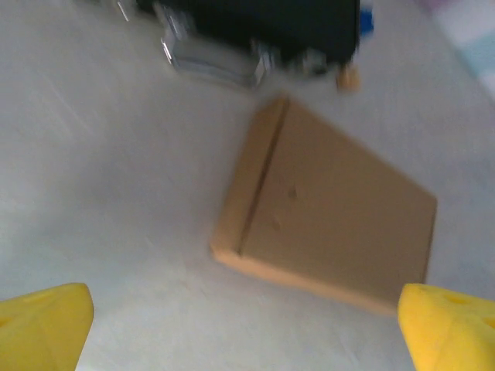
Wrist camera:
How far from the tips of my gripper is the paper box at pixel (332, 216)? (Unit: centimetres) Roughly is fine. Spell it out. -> Twenty-three centimetres
